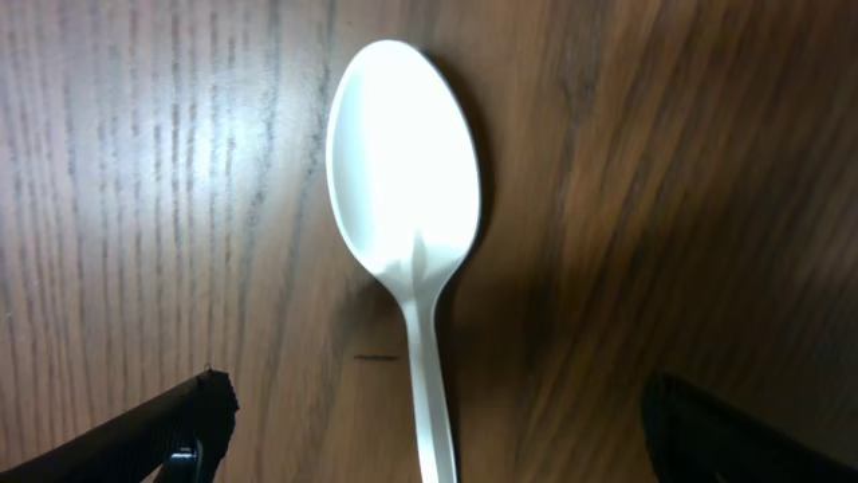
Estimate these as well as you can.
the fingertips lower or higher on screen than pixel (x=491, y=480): higher
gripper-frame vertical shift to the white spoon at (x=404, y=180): 36 mm up
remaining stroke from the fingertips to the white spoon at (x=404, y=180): 42 mm
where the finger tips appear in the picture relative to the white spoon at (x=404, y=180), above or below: below
